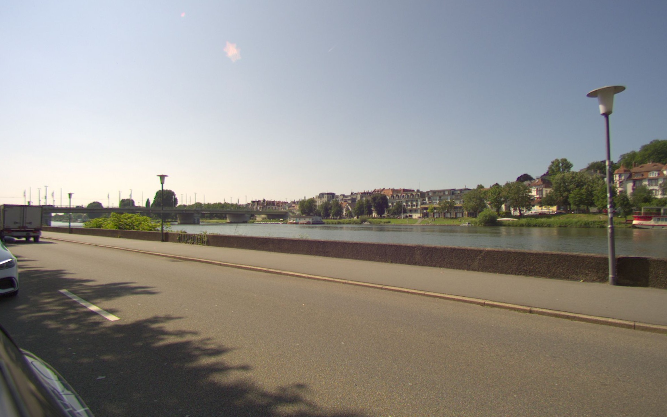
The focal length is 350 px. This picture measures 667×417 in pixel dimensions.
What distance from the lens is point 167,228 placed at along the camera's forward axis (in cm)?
2495

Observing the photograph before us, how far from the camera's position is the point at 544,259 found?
7873mm

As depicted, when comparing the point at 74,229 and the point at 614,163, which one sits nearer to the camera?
the point at 614,163

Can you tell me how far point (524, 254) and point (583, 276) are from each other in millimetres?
1170

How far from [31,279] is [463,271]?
1076 centimetres

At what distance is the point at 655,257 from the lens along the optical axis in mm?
6881

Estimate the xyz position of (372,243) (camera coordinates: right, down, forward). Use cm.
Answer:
(146, 115, 1144)

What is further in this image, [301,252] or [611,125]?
[301,252]

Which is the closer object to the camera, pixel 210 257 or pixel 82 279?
pixel 82 279

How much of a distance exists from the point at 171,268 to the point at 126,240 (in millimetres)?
16607

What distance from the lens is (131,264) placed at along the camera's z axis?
1199cm

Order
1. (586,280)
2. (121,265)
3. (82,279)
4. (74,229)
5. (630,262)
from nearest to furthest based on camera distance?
(630,262) < (586,280) < (82,279) < (121,265) < (74,229)

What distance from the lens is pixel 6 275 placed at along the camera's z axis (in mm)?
6514

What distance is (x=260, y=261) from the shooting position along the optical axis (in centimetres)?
1177

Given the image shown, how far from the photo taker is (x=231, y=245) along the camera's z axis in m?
16.2

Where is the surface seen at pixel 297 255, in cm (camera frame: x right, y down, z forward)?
(-116, 180, 1316)

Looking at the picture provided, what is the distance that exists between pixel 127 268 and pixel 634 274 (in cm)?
1287

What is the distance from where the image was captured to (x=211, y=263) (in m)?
11.8

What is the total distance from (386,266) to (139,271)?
7.28 m

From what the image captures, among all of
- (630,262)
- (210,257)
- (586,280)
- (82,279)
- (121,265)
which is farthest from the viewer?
(210,257)

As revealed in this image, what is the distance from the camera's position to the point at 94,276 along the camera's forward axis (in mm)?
9186

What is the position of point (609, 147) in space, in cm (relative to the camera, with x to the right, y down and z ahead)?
(574, -119, 707)

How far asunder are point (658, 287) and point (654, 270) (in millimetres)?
317
